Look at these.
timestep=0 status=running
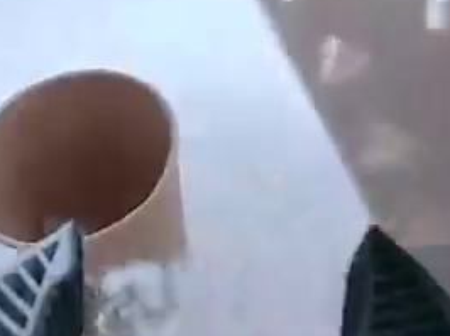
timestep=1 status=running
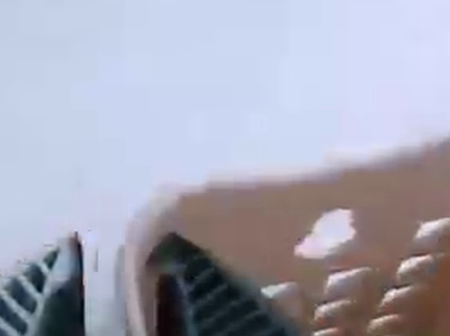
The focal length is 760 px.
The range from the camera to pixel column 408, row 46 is 327 millimetres.
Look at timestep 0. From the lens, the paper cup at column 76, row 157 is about 299 millimetres away.
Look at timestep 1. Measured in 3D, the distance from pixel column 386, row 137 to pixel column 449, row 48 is 54 millimetres.
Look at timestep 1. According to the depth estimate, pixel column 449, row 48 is 328 millimetres from the camera.
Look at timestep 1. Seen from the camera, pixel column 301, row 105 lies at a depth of 309 millimetres.
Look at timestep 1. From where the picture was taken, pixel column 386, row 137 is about 303 millimetres away.
